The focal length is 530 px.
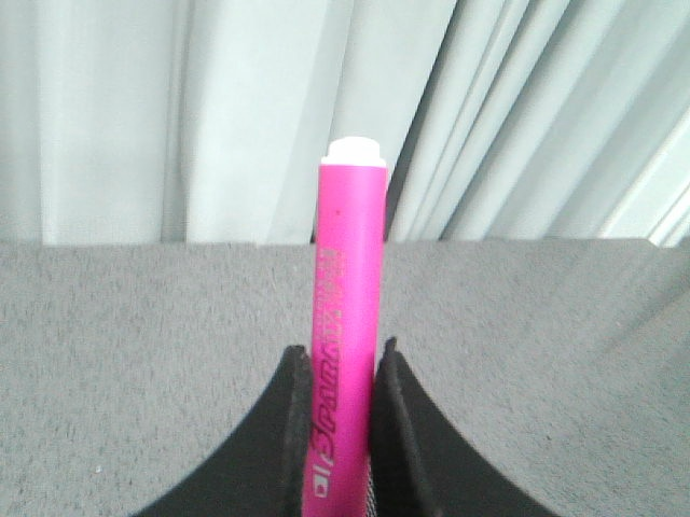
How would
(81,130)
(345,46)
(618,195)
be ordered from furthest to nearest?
(618,195), (345,46), (81,130)

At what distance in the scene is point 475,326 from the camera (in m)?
0.53

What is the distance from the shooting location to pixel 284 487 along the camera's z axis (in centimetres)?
6.6

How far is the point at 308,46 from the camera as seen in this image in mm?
400

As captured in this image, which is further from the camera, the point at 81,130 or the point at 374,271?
the point at 81,130

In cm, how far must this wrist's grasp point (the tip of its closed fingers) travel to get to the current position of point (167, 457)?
25.8

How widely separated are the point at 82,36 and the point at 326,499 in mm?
332

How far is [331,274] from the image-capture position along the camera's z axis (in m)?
0.10

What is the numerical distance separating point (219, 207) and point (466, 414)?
0.27 metres

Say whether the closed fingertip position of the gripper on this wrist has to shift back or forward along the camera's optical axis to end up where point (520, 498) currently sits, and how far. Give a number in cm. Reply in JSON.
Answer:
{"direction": "back", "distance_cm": 5.0}

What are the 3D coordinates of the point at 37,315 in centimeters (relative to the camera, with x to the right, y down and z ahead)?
(-21.5, 5.4, 37.5)

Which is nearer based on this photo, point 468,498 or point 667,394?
point 468,498

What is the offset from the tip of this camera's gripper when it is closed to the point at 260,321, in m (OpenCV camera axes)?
(-0.070, 0.037, 0.322)

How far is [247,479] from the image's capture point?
6.7cm

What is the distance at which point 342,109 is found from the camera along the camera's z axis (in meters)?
0.51

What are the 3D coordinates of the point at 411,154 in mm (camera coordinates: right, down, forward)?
(72, -90, 581)

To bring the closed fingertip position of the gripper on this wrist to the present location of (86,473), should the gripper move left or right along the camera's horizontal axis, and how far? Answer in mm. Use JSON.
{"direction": "left", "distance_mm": 147}

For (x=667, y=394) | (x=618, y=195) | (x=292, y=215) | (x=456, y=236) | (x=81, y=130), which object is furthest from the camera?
(x=618, y=195)

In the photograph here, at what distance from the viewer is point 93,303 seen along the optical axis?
0.40 metres

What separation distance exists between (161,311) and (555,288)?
0.46 m

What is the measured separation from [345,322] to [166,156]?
371mm

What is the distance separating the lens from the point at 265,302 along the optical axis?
18.04 inches

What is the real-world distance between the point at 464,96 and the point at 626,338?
33.3 centimetres

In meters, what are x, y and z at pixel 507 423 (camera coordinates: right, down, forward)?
(0.133, 0.154, 0.441)

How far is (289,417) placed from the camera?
0.08 m

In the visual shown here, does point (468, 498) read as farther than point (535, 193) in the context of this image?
No
